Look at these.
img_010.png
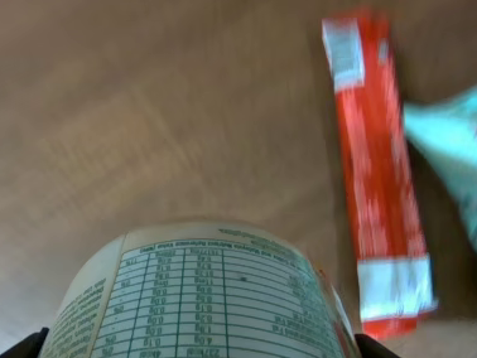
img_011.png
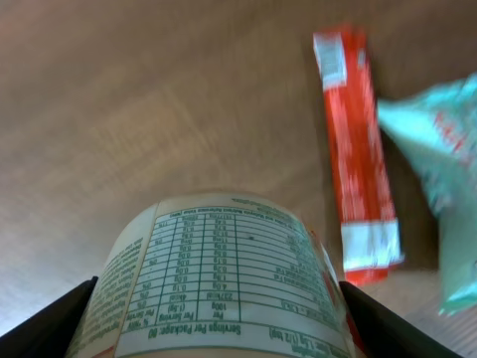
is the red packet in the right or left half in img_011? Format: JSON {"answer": "right"}
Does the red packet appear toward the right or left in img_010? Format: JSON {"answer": "right"}
